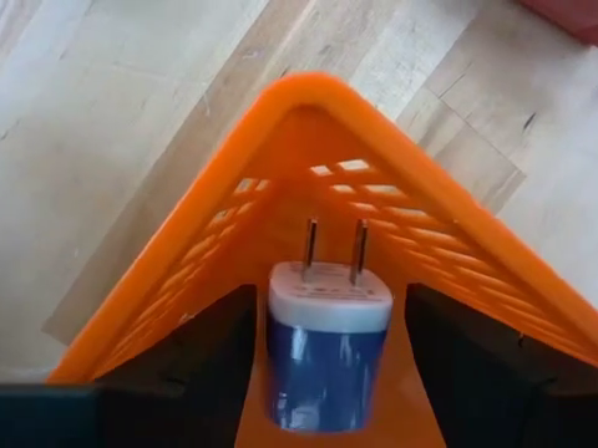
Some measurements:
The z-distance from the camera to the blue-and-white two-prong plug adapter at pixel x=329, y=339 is 8 cm.
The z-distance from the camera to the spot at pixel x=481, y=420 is 7 cm.
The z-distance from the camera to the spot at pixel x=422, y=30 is 11 cm.
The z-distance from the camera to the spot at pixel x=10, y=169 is 11 cm.
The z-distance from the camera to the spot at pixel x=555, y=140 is 12 cm.
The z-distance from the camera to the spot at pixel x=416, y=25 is 11 cm.
